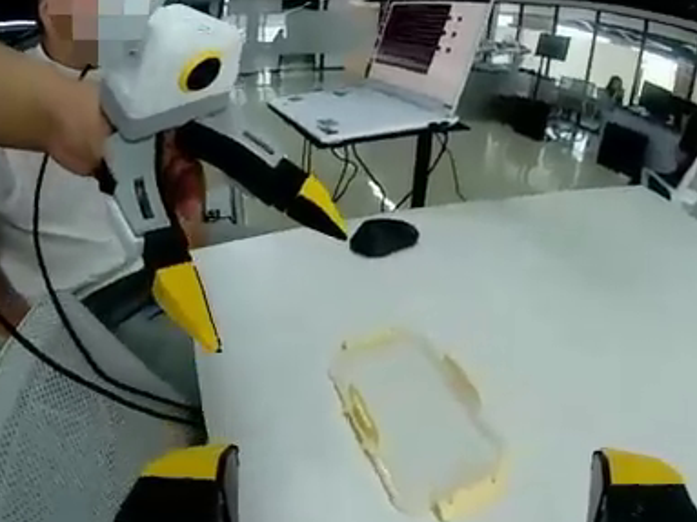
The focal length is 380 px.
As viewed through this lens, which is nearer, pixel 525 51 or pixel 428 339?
pixel 428 339

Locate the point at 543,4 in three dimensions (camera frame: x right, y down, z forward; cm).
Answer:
(279.5, -400.3, 435.1)

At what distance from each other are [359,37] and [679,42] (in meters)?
4.569

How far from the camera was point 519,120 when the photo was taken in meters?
4.338

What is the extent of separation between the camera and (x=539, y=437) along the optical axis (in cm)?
28.0

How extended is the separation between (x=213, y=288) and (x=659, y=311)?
61.0 cm

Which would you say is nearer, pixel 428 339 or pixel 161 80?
pixel 161 80

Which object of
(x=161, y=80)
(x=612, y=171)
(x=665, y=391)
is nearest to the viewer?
(x=161, y=80)

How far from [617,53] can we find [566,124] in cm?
136.4

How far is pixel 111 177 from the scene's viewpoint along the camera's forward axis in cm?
18.2

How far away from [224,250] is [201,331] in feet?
1.217

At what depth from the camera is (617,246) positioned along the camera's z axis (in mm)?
562

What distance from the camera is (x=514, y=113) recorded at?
14.373 ft

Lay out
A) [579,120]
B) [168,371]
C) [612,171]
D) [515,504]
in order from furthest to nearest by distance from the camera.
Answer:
[579,120] > [612,171] > [168,371] > [515,504]

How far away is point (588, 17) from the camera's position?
3.842m

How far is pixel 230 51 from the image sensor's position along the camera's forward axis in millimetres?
185

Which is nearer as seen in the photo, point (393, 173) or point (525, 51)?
point (393, 173)

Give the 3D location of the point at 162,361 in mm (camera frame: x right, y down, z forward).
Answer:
(-289, 149, 527)

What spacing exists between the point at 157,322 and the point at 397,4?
804 mm

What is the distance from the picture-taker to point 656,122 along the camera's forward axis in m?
2.778

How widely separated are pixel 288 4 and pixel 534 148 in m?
4.076

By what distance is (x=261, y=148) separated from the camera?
0.786 ft

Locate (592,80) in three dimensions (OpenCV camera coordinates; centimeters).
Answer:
(329.0, -257.7, 412.5)
